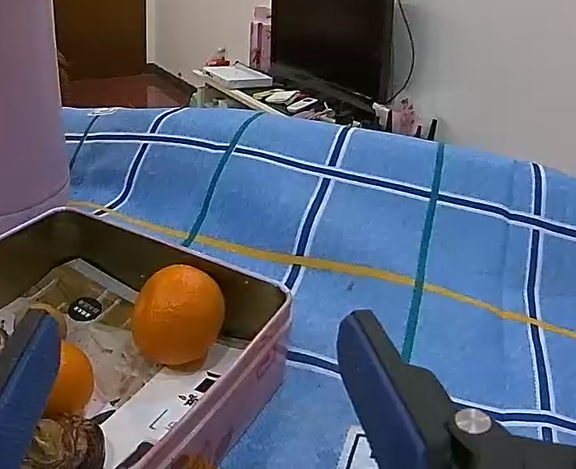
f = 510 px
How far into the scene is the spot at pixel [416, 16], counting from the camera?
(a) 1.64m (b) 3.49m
a
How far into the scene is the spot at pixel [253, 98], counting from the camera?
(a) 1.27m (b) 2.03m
b
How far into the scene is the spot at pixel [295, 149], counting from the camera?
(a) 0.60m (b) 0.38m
b
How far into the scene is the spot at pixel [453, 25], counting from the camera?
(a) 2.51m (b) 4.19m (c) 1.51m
c
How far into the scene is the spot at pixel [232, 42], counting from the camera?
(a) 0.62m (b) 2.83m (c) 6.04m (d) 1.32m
b
